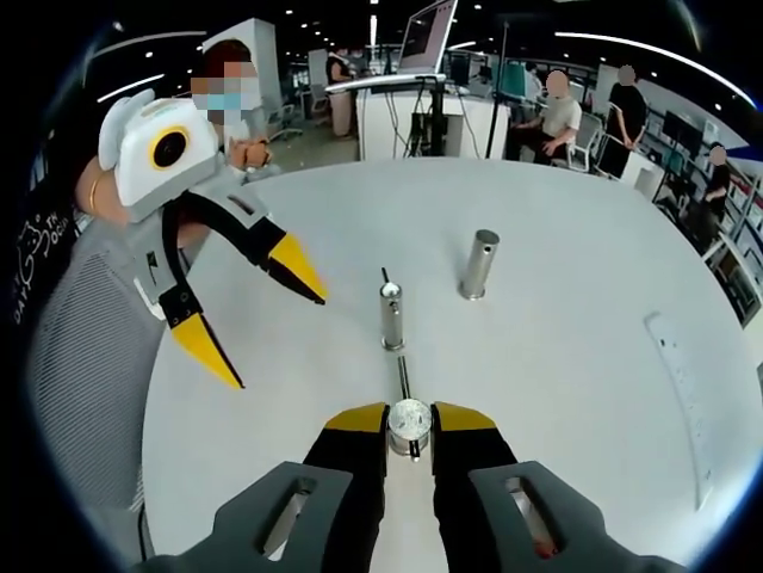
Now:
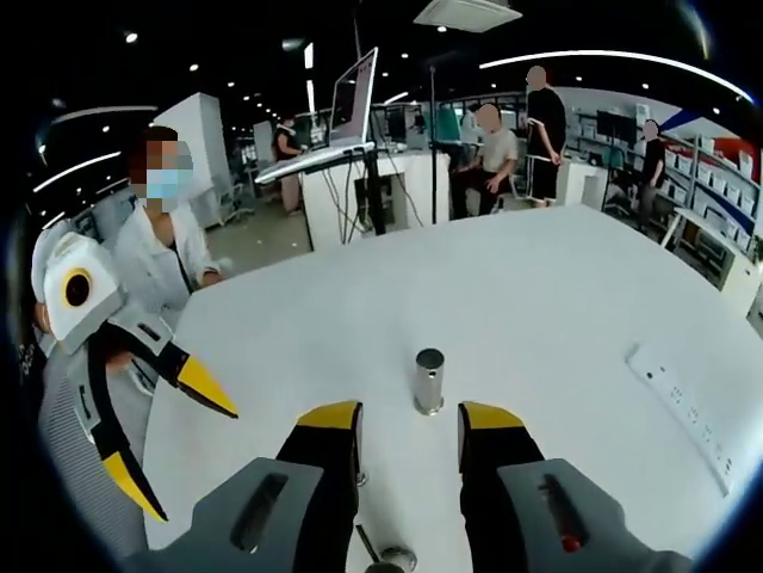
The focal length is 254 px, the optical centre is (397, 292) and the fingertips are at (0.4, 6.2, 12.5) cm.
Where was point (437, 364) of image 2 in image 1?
[493, 241]
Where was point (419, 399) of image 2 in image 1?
[464, 281]
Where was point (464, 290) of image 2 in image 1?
[514, 214]
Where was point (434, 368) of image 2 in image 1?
[490, 243]
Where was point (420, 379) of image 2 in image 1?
[473, 256]
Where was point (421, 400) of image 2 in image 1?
[466, 281]
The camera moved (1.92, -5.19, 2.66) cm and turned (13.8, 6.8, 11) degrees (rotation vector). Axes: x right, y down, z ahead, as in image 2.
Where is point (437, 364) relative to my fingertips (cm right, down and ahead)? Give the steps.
Match in image 1: (493, 241)
Lens distortion: too large to triangulate
Depth ≈ 16.5 cm
Right of the camera ≈ 2.7 cm
Down from the camera ≈ 4.9 cm
From the fingertips = (right, down, depth) - fingertips = (2.7, 4.9, 16.5) - (0.4, 6.2, 12.5) = (2.3, -1.3, 4.0) cm
Is that point where the fingertips would close? no
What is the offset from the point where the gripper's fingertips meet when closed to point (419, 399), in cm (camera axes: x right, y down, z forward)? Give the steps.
Match in image 1: (464, 281)
Lens distortion: too large to triangulate
Depth ≈ 19.4 cm
Right of the camera ≈ 1.8 cm
Down from the camera ≈ 8.7 cm
From the fingertips = (right, down, depth) - fingertips = (1.8, 8.7, 19.4) - (0.4, 6.2, 12.5) = (1.4, 2.5, 6.9) cm
Is that point where the fingertips would close? no
